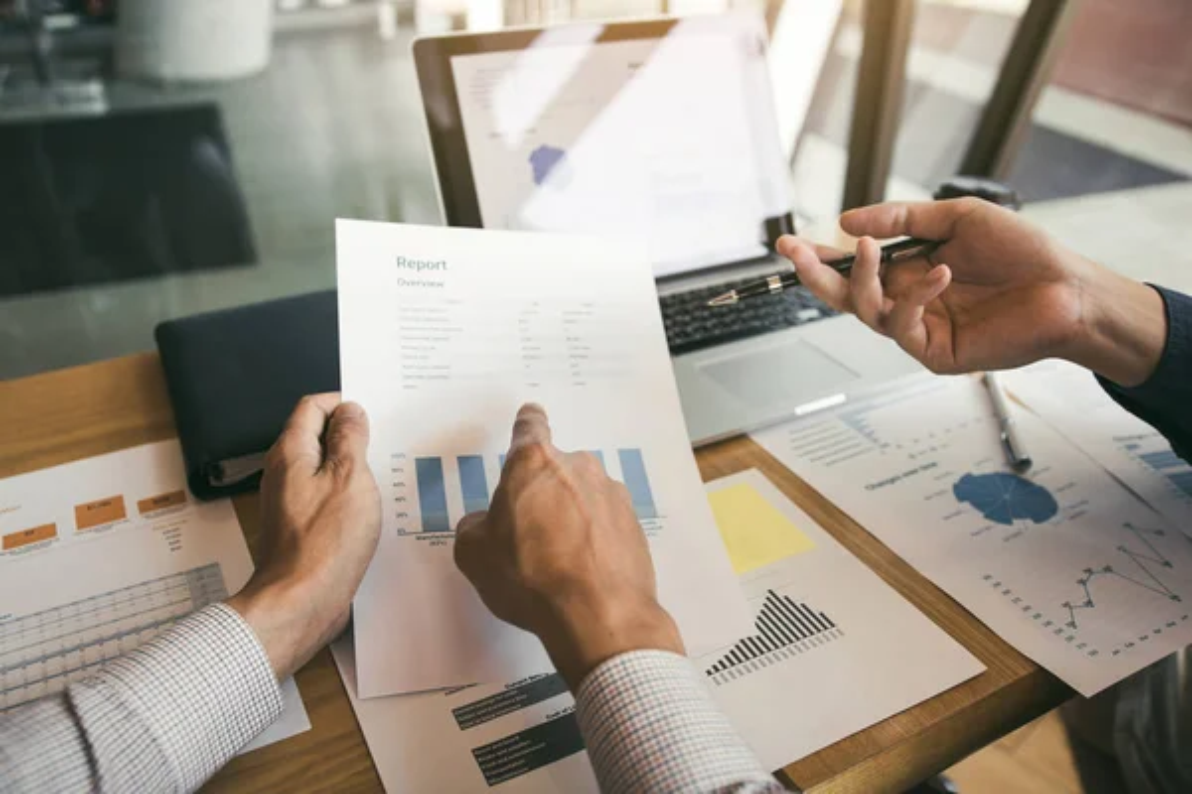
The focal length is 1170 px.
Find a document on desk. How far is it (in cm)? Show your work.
Pixel: (463, 411)
Edge pixels: (483, 233), (539, 669)
Size in pixels = sqrt((539 - 483)^2 + (669 - 233)^2) = 440 px
Actual size: about 24.8 cm
Depth = focal length * actual size / size in pixels = 1170 * 24.8 / 440 = 65.9 cm
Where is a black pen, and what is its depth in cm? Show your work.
Pixel: (835, 264)
Edge pixels: (708, 302), (938, 243)
Size in pixels = sqrt((938 - 708)^2 + (302 - 243)^2) = 237 px
Actual size: about 15.0 cm
Depth = focal length * actual size / size in pixels = 1170 * 15.0 / 237 = 74.1 cm
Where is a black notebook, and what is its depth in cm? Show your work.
Pixel: (245, 382)
Edge pixels: (187, 477), (314, 292)
Size in pixels = sqrt((314 - 187)^2 + (477 - 292)^2) = 224 px
Actual size: about 13.8 cm
Depth = focal length * actual size / size in pixels = 1170 * 13.8 / 224 = 72.1 cm
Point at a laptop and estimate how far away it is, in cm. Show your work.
Pixel: (656, 189)
Edge pixels: (457, 34), (863, 392)
Size in pixels = sqrt((863 - 457)^2 + (392 - 34)^2) = 541 px
Actual size: about 38.6 cm
Depth = focal length * actual size / size in pixels = 1170 * 38.6 / 541 = 83.5 cm
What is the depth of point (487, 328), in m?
0.674
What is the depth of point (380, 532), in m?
0.619
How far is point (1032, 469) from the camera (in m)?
0.747
